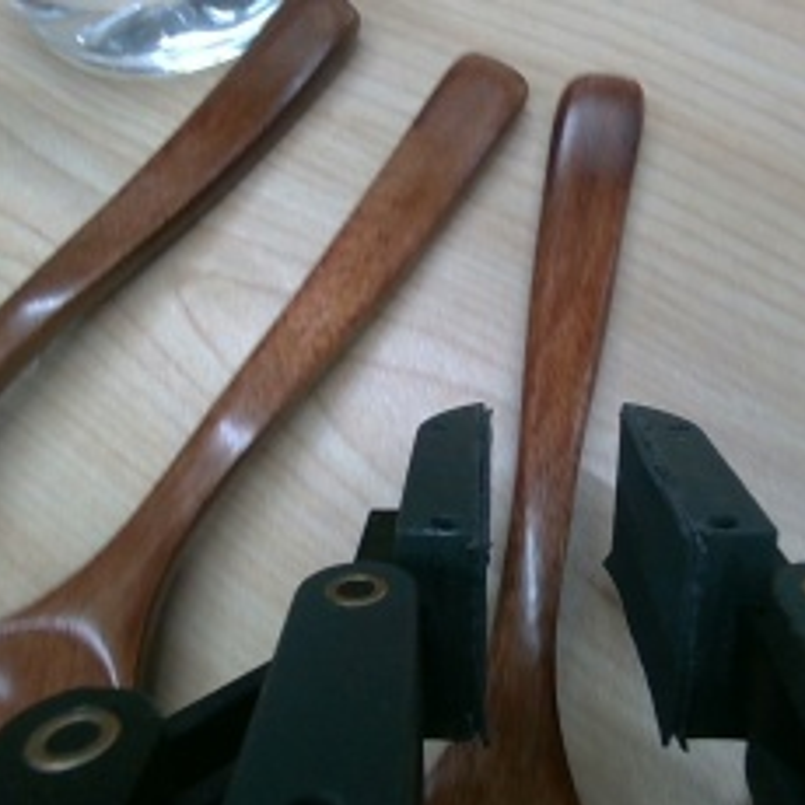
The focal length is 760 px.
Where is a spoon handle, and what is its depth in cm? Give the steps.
Location: (236, 124)
Edge pixels: (92, 218), (142, 267)
Apparent size = sqrt((142 - 92)^2 + (267 - 218)^2) = 70 px
True size: about 1.2 cm
Depth = focal length * true size / apparent size = 760 * 1.2 / 70 = 13.0 cm
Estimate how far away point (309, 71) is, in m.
0.142
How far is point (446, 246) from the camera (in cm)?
13.6
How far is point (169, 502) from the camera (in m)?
0.114
